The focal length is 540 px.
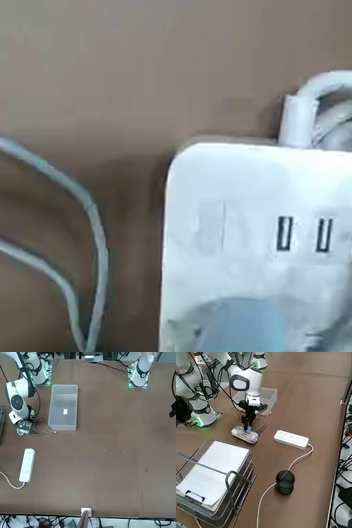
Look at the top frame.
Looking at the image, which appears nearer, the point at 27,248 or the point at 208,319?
the point at 208,319

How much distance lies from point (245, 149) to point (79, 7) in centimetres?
7.1

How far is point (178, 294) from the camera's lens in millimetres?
180

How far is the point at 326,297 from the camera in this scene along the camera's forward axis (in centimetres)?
17.8

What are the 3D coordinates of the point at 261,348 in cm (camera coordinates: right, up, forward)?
(2.2, -4.5, 13.5)

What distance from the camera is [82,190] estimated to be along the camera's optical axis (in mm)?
194

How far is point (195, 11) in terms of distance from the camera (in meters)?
0.19

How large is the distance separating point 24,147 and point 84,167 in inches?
0.80

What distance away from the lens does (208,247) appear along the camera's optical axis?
0.583 ft

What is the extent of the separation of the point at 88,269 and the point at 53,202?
1.07 inches

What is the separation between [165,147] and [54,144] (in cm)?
3.7

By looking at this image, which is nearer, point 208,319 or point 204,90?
point 208,319

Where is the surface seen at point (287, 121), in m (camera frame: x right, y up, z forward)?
(0.038, 0.019, 0.181)

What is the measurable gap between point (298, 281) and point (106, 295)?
7.2 cm

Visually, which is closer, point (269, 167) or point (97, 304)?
point (269, 167)

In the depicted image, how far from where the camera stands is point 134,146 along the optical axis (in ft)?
0.65

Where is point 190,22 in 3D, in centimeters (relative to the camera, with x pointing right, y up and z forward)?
(0.6, 5.3, 19.4)

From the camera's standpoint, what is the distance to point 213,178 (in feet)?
0.57

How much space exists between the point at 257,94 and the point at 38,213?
0.292ft

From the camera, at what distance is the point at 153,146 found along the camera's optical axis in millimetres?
198

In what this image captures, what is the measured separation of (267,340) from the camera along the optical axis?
0.14 meters
